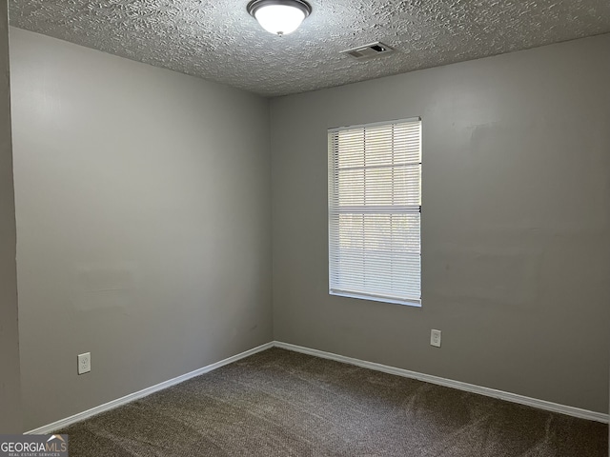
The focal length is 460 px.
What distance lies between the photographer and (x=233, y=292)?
411 cm

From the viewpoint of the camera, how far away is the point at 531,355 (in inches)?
124

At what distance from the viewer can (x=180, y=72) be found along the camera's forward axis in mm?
3568

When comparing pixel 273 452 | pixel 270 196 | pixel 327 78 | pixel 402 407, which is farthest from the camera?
pixel 270 196

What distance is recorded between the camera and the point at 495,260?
10.7 feet

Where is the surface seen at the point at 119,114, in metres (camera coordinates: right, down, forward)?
(-1.29, -0.79, 3.20)

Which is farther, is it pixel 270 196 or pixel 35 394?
pixel 270 196

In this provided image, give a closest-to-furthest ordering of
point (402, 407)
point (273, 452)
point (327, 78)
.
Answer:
point (273, 452) → point (402, 407) → point (327, 78)

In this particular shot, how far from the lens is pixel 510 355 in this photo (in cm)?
322

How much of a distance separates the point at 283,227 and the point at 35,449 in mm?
2646

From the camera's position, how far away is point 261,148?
4.35m

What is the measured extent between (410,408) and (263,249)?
6.50 feet

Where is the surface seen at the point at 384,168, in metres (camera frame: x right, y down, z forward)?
(0.66, -0.49, 3.78)

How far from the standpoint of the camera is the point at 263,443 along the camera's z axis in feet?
8.85

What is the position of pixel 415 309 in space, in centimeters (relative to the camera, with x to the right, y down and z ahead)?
(87, 65, 364)

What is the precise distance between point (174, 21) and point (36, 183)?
49.9 inches

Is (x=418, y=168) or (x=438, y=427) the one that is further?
(x=418, y=168)

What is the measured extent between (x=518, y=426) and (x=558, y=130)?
6.22 ft

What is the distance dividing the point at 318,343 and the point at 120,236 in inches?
78.9

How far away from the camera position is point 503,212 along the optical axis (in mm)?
3203

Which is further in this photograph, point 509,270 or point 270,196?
point 270,196

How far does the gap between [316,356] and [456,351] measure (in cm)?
129

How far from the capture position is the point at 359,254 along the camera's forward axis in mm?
3965
